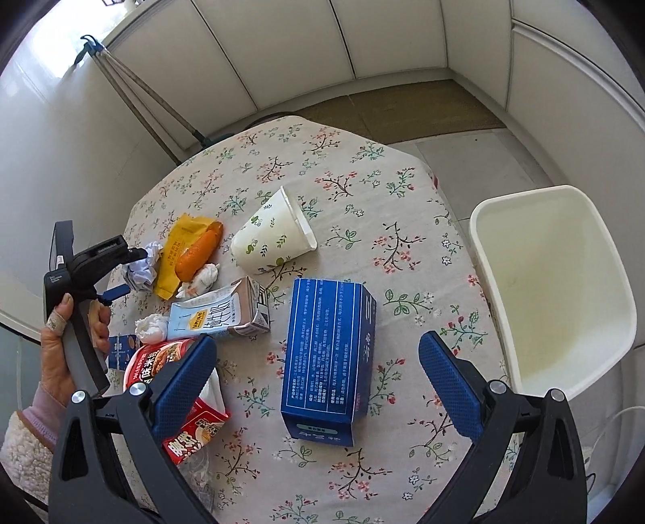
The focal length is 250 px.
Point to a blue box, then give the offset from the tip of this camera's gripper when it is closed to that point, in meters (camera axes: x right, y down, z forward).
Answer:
(329, 358), offset (0.007, 0.029, 0.040)

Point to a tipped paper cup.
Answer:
[274,234]

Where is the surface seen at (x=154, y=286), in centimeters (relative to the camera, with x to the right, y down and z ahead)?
(-24.9, 3.1, 32.0)

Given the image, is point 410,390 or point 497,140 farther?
point 497,140

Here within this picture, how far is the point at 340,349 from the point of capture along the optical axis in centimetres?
17.0

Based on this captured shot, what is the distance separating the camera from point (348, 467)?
159mm

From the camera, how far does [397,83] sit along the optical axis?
0.77 meters

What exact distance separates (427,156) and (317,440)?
689mm

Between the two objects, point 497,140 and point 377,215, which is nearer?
point 377,215

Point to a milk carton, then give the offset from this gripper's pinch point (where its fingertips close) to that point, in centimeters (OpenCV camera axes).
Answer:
[220, 312], offset (-9.9, 0.9, 10.5)

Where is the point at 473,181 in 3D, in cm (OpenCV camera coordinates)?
(39.8, -21.7, 52.0)

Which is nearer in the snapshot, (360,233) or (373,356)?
(373,356)

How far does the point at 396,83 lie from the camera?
0.77m

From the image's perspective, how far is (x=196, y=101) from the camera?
725 mm

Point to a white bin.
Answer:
(556, 290)

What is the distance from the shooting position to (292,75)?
71.0cm

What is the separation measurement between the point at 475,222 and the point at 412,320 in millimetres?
119

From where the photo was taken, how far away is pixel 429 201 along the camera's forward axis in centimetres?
24.2

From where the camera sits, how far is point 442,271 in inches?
8.11

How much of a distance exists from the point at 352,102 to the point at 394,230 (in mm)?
832

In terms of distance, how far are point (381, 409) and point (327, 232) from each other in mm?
183
